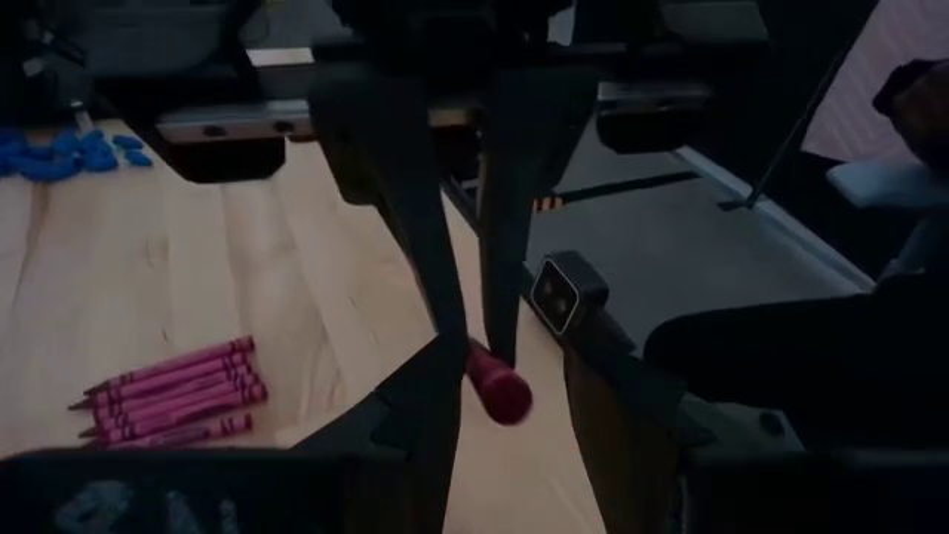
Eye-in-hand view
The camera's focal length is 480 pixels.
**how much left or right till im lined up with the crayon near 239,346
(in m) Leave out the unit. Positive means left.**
0.17

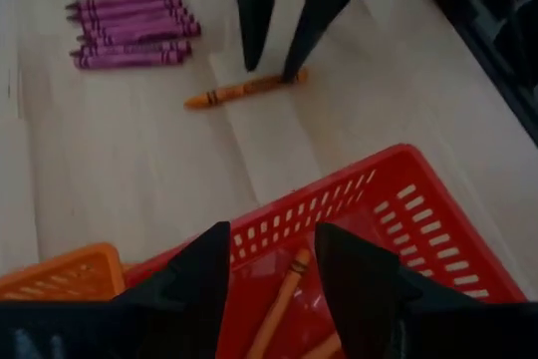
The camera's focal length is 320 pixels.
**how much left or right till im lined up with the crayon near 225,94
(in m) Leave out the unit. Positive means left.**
0.03

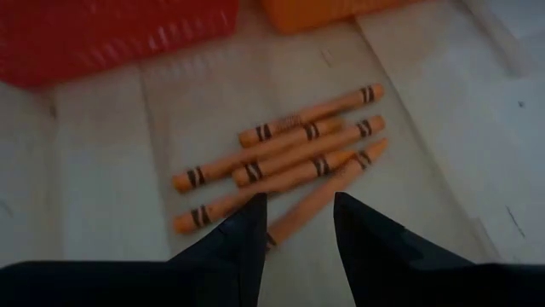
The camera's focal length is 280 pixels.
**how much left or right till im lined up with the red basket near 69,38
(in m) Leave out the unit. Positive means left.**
0.11

